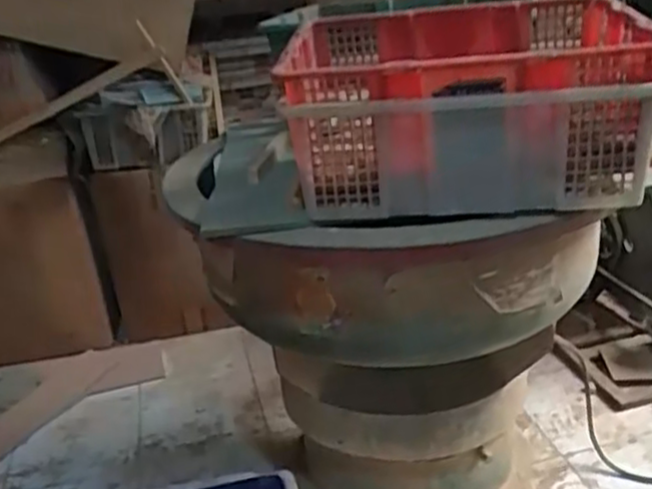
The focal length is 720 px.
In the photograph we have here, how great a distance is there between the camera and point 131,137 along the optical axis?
78.06 inches

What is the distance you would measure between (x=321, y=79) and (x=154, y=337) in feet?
5.355

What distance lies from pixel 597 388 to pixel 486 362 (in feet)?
2.411

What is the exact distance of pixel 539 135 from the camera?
2.928 feet

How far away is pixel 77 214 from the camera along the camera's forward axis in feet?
6.989

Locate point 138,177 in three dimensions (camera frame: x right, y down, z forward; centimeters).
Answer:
(-54.6, -19.4, 212.5)

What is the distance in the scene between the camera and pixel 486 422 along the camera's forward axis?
1.249 metres

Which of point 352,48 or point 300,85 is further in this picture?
point 352,48

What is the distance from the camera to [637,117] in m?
0.870

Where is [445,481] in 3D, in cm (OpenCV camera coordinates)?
(21.8, 43.2, 131.8)

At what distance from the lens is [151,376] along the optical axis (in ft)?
6.839

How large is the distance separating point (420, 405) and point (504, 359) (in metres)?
0.163

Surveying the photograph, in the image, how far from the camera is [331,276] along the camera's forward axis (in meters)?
0.988

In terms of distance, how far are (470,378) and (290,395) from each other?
0.312 metres

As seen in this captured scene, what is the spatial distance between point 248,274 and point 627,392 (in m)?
1.145

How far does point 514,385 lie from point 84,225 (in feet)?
4.501

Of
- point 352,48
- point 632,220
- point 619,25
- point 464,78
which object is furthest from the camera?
point 632,220

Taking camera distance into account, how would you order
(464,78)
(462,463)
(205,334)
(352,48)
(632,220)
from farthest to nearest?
1. (205,334)
2. (632,220)
3. (462,463)
4. (352,48)
5. (464,78)

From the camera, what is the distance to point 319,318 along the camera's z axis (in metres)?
1.042

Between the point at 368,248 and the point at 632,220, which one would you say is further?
the point at 632,220

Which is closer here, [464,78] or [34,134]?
[464,78]

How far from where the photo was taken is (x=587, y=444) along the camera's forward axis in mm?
1607

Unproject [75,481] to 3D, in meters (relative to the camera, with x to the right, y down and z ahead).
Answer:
(-0.564, 0.534, 1.649)
